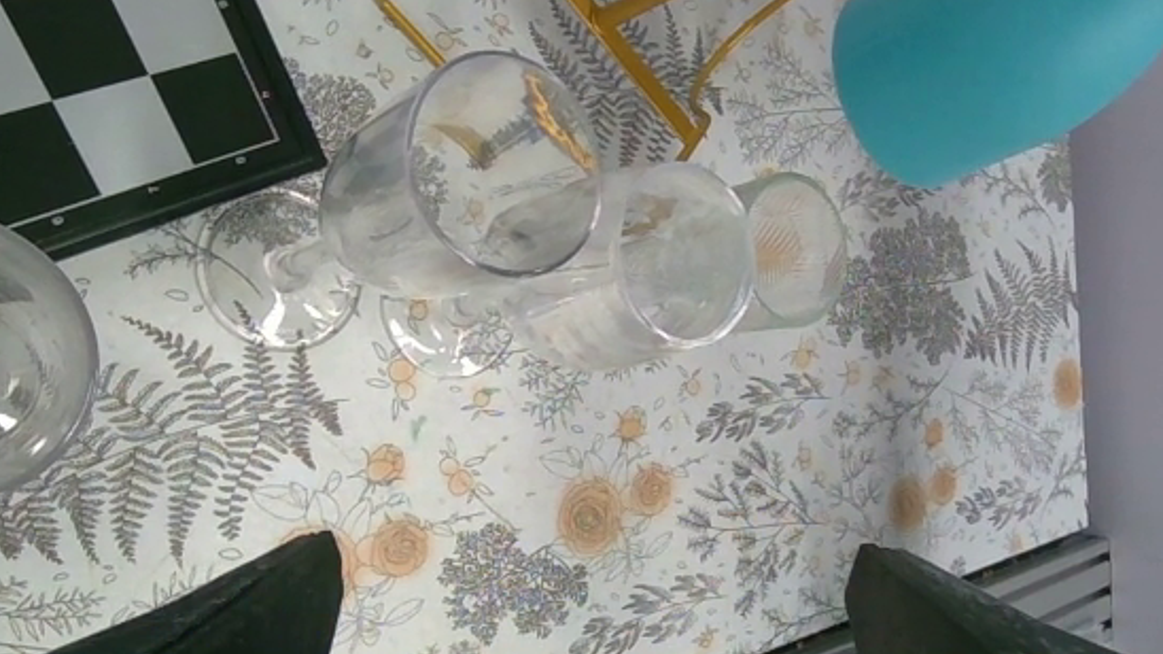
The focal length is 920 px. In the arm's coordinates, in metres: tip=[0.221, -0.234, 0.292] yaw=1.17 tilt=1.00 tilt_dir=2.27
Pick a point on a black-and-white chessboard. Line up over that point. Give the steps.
Black-and-white chessboard: at (20, 77)
Where the gripper would land: (217, 483)
Error right in the image: about -0.070 m
Error up in the image: about 0.147 m
Image right, in the arm's axes = (cos(yaw), sin(yaw)) = (cos(1.17), sin(1.17)) = (0.390, 0.921)
Image up, in the arm's axes = (-sin(yaw), cos(yaw)) = (-0.921, 0.390)
Move = error right * image right + error up * image up = -0.070 * (0.390, 0.921) + 0.147 * (-0.921, 0.390) = (-0.163, -0.007) m
Goal = tip + move = (0.221, -0.234) + (-0.163, -0.007) = (0.058, -0.241) m
Length of the move = sqrt((-0.163)^2 + (-0.007)^2) = 0.163 m
Lined up already (within 0.02 m)? 0.163 >= 0.02, so no
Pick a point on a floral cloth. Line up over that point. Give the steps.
Floral cloth: at (601, 529)
Where the gripper would land: (217, 483)
Error right in the image: about 0.193 m
Error up in the image: about -0.030 m
Image right, in the arm's axes = (cos(yaw), sin(yaw)) = (cos(1.17), sin(1.17)) = (0.390, 0.921)
Image up, in the arm's axes = (-sin(yaw), cos(yaw)) = (-0.921, 0.390)
Move = error right * image right + error up * image up = 0.193 * (0.390, 0.921) + (-0.030) * (-0.921, 0.390) = (0.103, 0.166) m
Goal = tip + move = (0.221, -0.234) + (0.103, 0.166) = (0.324, -0.068) m
Length of the move = sqrt(0.103^2 + 0.166^2) = 0.195 m
Lined up already (within 0.02 m)? 0.195 >= 0.02, so no
